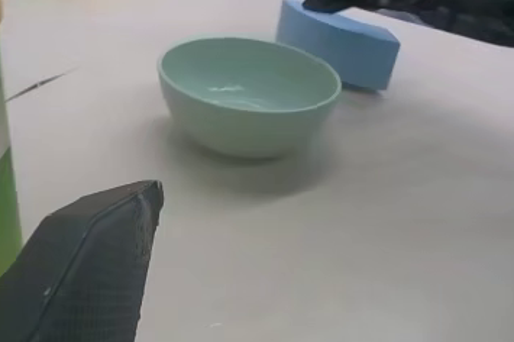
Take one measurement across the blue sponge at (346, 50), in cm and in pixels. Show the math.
Physical size ≈ 11.6 cm
Endpoints: (276, 25), (392, 67)
Size in the image = sqrt((392 - 276)^2 + (67 - 25)^2) = 123 px
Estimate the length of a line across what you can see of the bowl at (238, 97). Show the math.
Physical size ≈ 11.4 cm
Endpoints: (162, 91), (333, 105)
Size in the image = sqrt((333 - 162)^2 + (105 - 91)^2) = 172 px
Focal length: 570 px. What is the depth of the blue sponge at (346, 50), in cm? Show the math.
Distance from the camera = focal length * physical size / size in the image = 570 * 11.6 / 123 = 53.8 cm
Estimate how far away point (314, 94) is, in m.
0.441
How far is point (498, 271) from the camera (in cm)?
34.8
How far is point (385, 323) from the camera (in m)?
0.299
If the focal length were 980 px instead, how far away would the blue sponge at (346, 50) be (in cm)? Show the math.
Distance from the camera = focal length * physical size / size in the image = 980 * 11.6 / 123 = 92.4 cm
